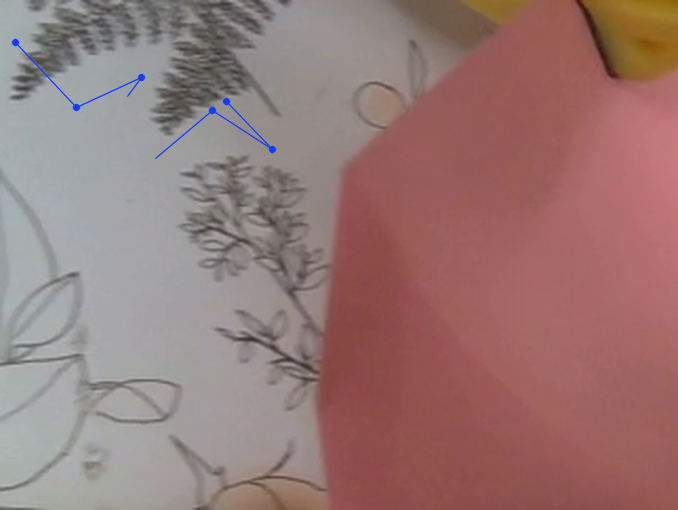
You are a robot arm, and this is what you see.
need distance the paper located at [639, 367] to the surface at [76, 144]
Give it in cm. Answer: 8.6
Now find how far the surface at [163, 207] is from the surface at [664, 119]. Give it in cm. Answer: 7.7
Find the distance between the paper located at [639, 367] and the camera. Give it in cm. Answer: 11.8
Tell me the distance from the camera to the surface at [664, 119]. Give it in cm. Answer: 12.5
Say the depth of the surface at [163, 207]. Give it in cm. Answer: 11.9
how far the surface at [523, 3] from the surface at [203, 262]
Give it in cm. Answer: 5.5
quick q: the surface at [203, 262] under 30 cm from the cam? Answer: Yes.
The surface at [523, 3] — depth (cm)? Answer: 9.8
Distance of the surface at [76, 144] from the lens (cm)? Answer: 12.0
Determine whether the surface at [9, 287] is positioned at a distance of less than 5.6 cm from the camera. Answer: No.
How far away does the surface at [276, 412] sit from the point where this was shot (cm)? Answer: 11.2
